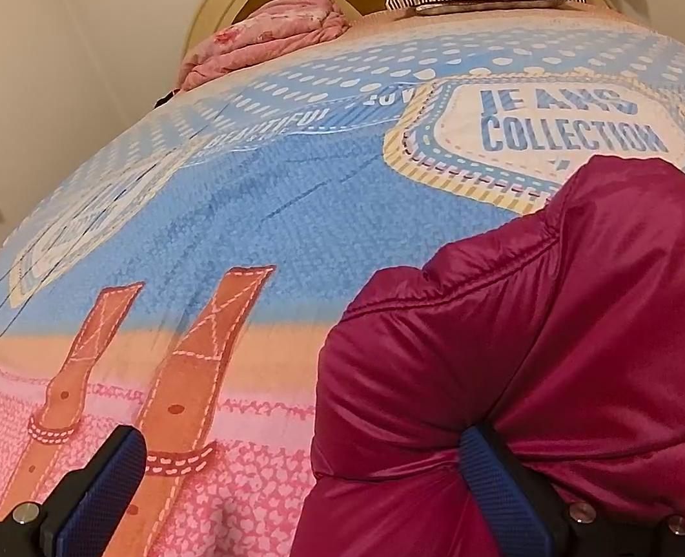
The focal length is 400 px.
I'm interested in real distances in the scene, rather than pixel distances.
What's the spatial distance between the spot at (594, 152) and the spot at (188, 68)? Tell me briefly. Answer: About 1.316 m apart.
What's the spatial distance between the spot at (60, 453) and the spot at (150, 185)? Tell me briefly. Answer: About 0.358 m apart.
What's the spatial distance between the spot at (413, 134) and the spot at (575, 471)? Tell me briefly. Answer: About 0.298 m apart.
